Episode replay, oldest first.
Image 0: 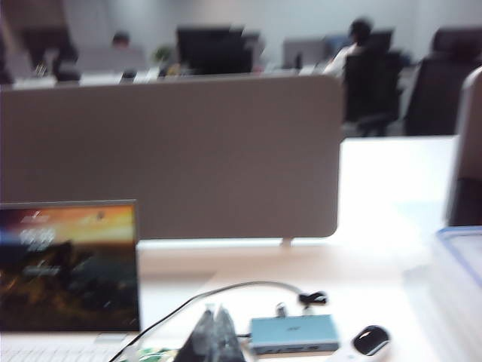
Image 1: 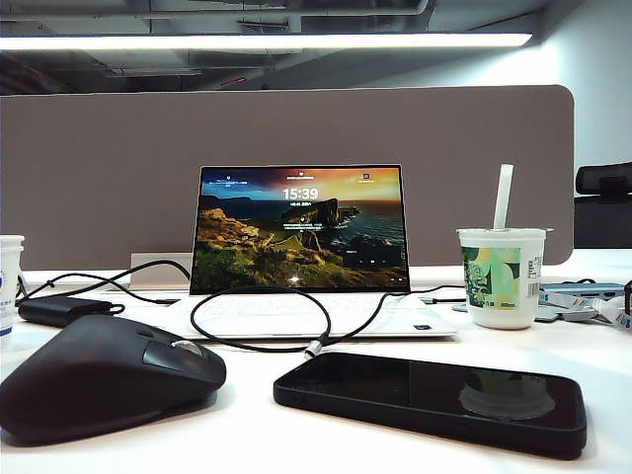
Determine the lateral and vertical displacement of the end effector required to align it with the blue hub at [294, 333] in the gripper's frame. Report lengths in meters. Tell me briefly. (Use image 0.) Go 0.073 m right and 0.349 m down.
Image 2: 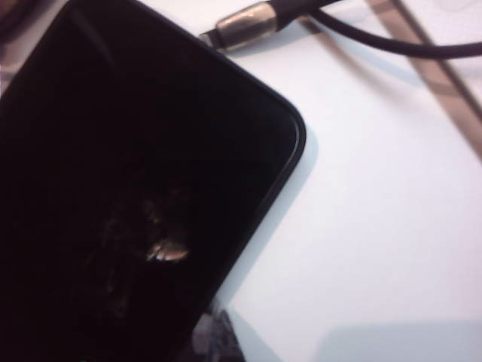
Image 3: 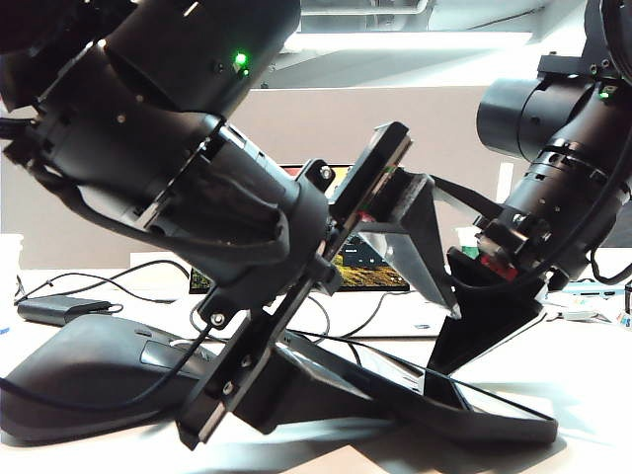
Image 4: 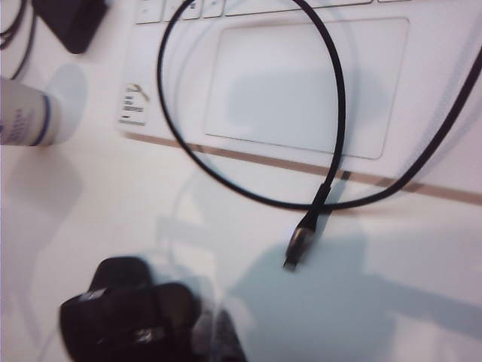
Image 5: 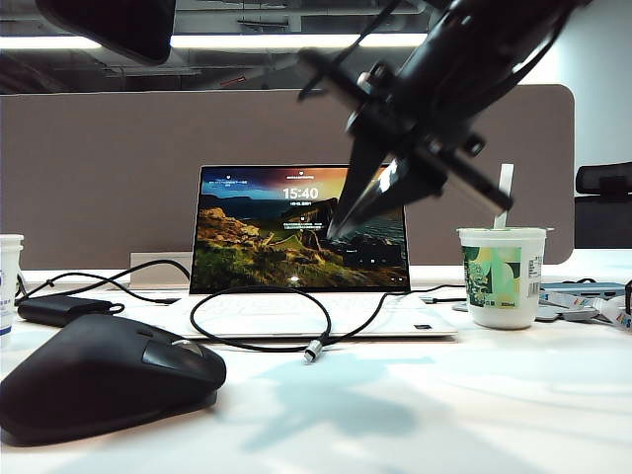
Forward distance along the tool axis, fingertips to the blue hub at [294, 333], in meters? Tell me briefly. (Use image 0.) Roughly 0.235 m ahead of the tips.
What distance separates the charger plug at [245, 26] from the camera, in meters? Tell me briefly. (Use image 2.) I'd estimate 0.111 m.
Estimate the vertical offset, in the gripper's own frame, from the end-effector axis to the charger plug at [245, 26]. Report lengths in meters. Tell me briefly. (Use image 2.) Estimate: 0.066 m up.
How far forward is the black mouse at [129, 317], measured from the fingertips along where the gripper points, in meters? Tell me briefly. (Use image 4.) 0.071 m.
